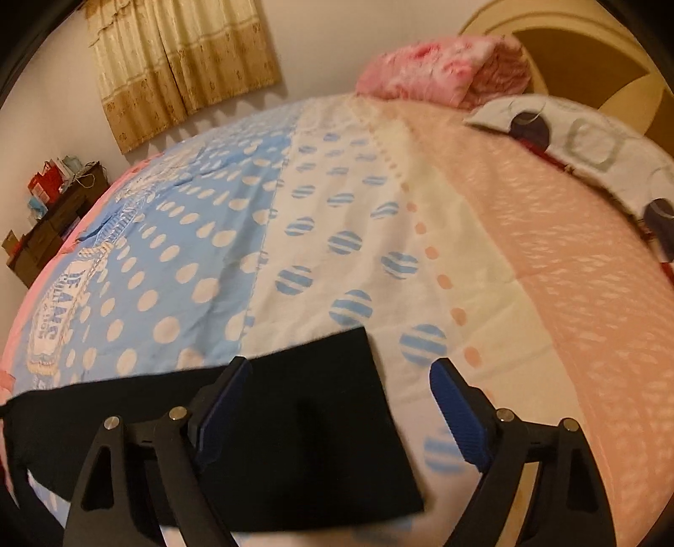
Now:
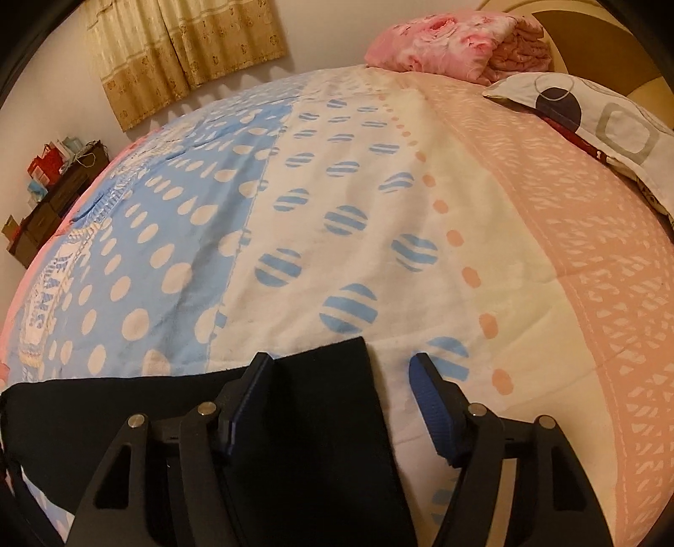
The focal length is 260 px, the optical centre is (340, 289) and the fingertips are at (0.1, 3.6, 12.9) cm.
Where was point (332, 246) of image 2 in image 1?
[336, 263]
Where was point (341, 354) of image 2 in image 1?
[347, 338]
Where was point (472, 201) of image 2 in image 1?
[446, 223]
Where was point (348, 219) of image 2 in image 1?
[347, 241]
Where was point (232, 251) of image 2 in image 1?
[253, 268]
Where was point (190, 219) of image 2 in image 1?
[212, 242]
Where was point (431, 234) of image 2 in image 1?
[412, 250]
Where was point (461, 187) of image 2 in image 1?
[438, 211]
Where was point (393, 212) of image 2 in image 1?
[383, 234]
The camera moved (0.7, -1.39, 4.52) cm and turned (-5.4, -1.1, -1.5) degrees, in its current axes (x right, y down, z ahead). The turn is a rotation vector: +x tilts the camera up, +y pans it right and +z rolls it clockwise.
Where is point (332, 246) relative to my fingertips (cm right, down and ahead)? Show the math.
Match in image 1: (336, 263)
Lens distortion: small
Without the rotation = (336, 263) rotated by (5.4, 1.1, 1.5) degrees = (342, 238)
Parallax in x = 342 - 332 = 10 px
Pixels from centre = 342 - 340 = 2 px
Depth = (focal length × move right - pixels from centre × move ahead) / parallax = (260 × 0.7 - 2 × 4.52) / 10 = (182 - 9.04) / 10 = 172.96 / 10 = 17.3 cm
Right of the camera = (x - centre x) × depth / focal length = (332 - 340) × 17.3 / 260 = -0.5 cm
Down from the camera = (y - centre y) × depth / focal length = (246 - 289) × 17.3 / 260 = -2.9 cm
From the fingertips = (right, down, depth) - fingertips = (-0.5, -2.9, 17.3) - (0.1, 3.6, 12.9) = (-0.6, -6.5, 4.4) cm
Is that point where the fingertips would close? no
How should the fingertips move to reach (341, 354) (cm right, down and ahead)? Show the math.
Match in image 1: (347, 338)
Lens distortion: small
Without the rotation = (347, 338) rotated by (5.4, 1.1, 1.5) degrees = (351, 313)
Parallax in y = 313 - 354 = -41 px
Pixels from centre = 313 - 289 = 24 px
Depth = (focal length × move down - pixels from centre × move ahead) / parallax = (260 × (-1.39) - 24 × 4.52) / (-41) = (-361.4 - 108.48) / (-41) = -469.88 / (-41) = 11.5 cm
Right of the camera = (x - centre x) × depth / focal length = (341 - 340) × 11.5 / 260 = 0.0 cm
Down from the camera = (y - centre y) × depth / focal length = (354 - 289) × 11.5 / 260 = 2.9 cm
From the fingertips = (right, down, depth) - fingertips = (0.0, 2.9, 11.5) - (0.1, 3.6, 12.9) = (-0.1, -0.7, -1.4) cm
Is that point where the fingertips would close? maybe
